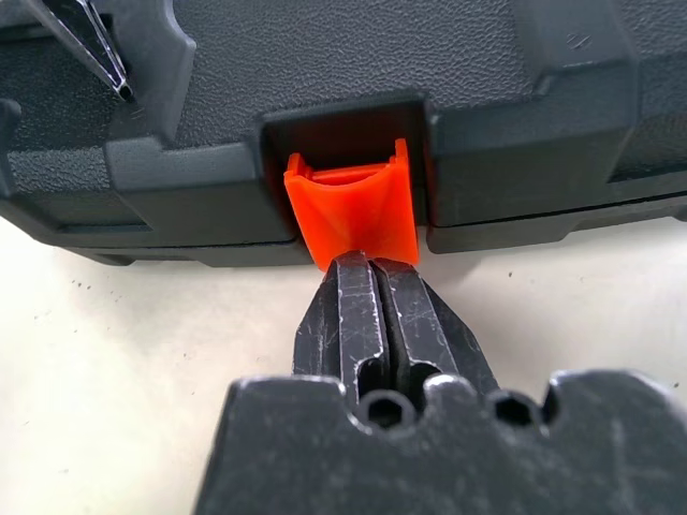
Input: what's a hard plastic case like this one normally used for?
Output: storing and carrying tools or gear
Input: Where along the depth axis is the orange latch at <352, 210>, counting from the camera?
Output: 8.8 centimeters
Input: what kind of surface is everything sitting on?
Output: it's a pale, off-white surface with some small dark specks on it.
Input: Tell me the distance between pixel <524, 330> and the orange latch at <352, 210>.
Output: 5.9 centimeters
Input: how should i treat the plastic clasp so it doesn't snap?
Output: pull it gently, don't force it
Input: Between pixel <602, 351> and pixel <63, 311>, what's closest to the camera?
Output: Pixel <602, 351>
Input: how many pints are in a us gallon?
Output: 8 pints
